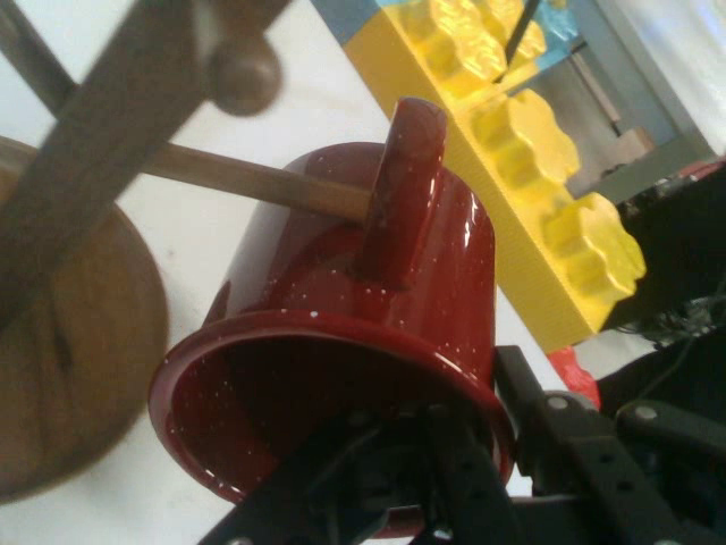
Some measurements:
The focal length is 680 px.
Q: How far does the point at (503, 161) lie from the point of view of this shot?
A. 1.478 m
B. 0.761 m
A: B.
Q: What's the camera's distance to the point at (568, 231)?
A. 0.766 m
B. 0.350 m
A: A.
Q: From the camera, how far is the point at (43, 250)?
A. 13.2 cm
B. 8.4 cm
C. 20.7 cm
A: C.
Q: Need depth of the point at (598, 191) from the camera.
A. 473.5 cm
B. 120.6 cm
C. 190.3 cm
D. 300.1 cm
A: B.
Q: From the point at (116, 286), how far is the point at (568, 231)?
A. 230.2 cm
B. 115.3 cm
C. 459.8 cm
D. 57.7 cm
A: D.
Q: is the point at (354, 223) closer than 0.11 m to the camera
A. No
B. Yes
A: A.
